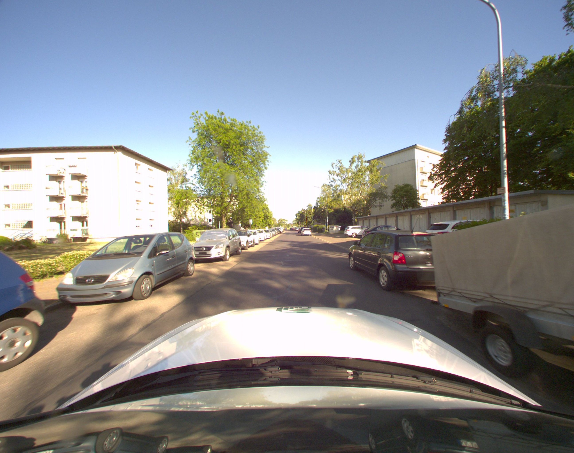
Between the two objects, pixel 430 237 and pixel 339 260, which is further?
pixel 339 260

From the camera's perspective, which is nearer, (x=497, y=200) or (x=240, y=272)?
(x=240, y=272)

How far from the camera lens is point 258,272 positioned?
7.44 metres

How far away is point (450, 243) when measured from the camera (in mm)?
3210

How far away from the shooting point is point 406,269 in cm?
480

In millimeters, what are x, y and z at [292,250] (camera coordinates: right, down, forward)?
(117, 1680, 14694)

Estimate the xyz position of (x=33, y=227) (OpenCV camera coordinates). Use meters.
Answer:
(-37.09, 0.30, 30.92)

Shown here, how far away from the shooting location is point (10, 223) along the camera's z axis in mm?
30889

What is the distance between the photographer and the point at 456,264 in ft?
10.1

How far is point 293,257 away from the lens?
10.9m

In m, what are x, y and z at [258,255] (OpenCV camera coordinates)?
(-1.79, 1.68, 11.98)

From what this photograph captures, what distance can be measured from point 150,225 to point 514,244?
41784 millimetres

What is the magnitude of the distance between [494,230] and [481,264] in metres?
0.46

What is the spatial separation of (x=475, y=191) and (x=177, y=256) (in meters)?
35.7

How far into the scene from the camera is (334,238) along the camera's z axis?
27.9m

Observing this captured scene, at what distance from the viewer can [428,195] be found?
1641 inches

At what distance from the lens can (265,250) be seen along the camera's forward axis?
48.7 ft

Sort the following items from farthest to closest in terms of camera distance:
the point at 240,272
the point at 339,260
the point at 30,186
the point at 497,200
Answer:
1. the point at 30,186
2. the point at 497,200
3. the point at 339,260
4. the point at 240,272

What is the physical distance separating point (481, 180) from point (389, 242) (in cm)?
2618

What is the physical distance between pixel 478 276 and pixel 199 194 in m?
40.8

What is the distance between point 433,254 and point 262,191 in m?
38.5

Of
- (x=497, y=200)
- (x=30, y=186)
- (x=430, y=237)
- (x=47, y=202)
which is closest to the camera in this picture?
(x=430, y=237)

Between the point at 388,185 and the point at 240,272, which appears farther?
the point at 388,185
